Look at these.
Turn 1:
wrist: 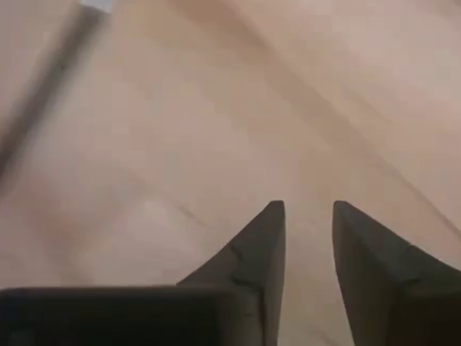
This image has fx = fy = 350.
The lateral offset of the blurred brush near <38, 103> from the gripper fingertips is 12.3 cm to the left.
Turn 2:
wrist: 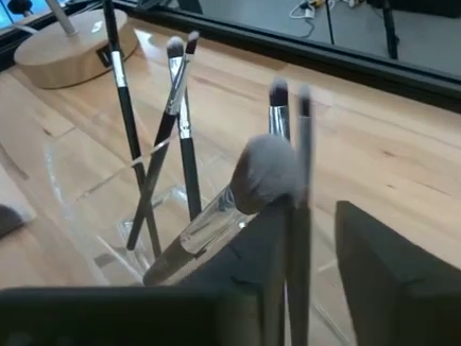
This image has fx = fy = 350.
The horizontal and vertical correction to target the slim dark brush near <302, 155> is 0.3 cm to the left and 1.8 cm up.
